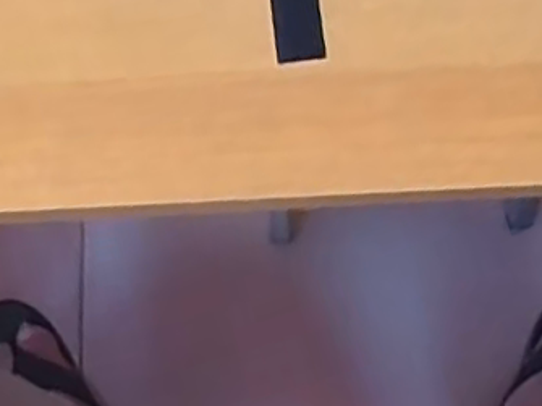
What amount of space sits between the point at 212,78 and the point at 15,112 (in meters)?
0.077

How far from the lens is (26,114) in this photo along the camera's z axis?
0.352 meters

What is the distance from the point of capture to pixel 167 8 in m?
0.363

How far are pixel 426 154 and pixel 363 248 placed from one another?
499 mm

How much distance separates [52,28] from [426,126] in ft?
0.503

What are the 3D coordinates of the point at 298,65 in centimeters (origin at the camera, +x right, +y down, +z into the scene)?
(1.1, -5.4, 35.3)

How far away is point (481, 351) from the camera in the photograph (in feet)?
2.731

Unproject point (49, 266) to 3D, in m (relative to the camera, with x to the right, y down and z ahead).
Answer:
(-0.202, 0.057, 0.829)

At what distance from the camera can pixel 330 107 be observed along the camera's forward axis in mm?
347

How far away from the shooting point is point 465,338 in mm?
832

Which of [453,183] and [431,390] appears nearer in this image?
[453,183]

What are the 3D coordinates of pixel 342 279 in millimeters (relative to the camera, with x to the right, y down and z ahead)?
(66, 70, 832)

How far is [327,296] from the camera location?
2.726 feet

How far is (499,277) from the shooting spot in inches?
33.22

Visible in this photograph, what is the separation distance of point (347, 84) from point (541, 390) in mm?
495

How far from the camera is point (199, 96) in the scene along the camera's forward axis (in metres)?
0.352

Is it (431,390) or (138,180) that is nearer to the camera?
(138,180)

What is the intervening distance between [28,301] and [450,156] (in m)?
0.568

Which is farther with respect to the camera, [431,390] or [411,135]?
[431,390]

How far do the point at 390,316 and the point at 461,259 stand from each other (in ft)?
0.285

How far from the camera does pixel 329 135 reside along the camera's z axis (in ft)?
1.126
